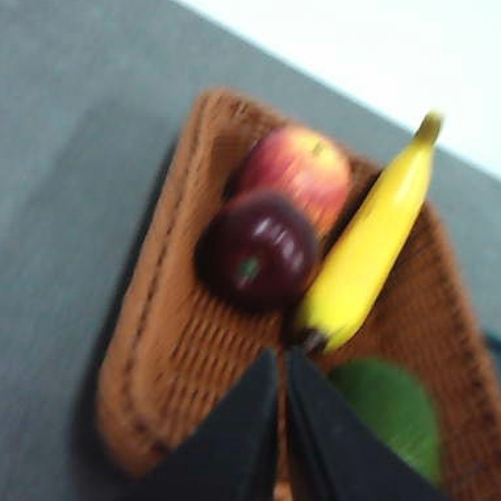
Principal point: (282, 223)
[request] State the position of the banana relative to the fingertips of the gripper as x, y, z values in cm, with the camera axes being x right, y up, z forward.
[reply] 2.9, -1.2, 19.5
